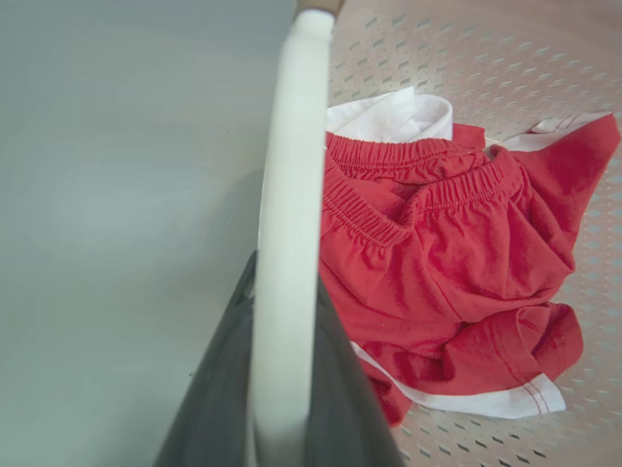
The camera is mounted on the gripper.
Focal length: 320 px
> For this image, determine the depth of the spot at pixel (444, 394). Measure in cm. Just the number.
20
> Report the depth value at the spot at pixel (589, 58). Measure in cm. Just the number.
18
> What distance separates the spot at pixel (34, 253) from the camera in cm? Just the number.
18
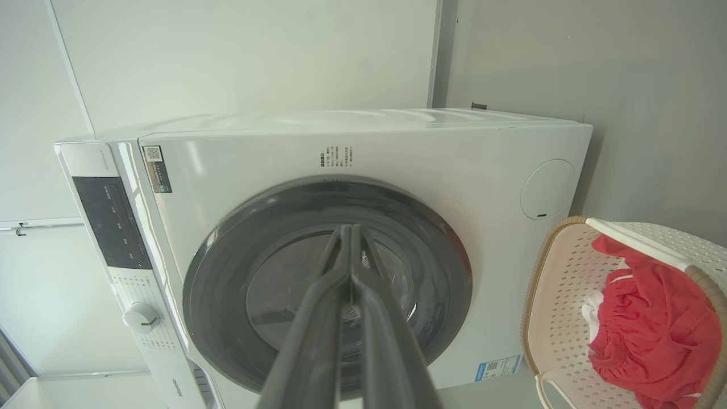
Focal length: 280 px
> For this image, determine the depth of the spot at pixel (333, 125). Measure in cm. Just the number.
43
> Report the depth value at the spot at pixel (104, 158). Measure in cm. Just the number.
40
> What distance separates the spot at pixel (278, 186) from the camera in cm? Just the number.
41
